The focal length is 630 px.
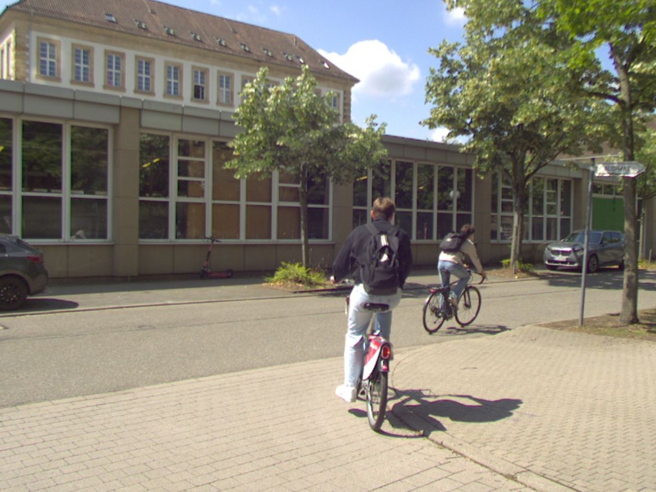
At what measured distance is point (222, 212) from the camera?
19.2 metres

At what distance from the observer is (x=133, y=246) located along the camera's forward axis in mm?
16936

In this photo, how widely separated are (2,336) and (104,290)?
6618mm

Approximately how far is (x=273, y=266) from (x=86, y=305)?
22.9ft

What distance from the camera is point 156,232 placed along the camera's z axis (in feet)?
62.7

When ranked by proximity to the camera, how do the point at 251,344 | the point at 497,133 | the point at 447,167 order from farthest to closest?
the point at 447,167 > the point at 497,133 > the point at 251,344

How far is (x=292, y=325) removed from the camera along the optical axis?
12.0 metres

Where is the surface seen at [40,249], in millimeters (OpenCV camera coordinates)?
(-7844, 89, 17169)

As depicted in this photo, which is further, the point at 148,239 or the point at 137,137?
the point at 148,239

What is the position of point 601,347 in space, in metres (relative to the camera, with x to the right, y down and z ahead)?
(4.02, 1.45, 9.28)

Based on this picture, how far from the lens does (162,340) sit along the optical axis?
32.4 feet

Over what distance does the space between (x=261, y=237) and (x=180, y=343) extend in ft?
35.0

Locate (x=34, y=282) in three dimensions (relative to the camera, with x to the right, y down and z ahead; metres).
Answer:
(-5.61, 0.68, 12.06)

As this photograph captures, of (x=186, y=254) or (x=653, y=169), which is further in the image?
(x=653, y=169)

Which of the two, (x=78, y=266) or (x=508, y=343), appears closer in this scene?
(x=508, y=343)

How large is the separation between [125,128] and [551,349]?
12284mm

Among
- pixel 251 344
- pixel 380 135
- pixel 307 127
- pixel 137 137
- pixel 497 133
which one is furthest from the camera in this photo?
pixel 497 133

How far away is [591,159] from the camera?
20.9 meters

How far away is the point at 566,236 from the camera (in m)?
31.4

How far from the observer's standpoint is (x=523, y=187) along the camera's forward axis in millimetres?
22490

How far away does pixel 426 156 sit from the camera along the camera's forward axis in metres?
23.8

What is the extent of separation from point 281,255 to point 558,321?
966 cm

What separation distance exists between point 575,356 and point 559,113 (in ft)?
45.0
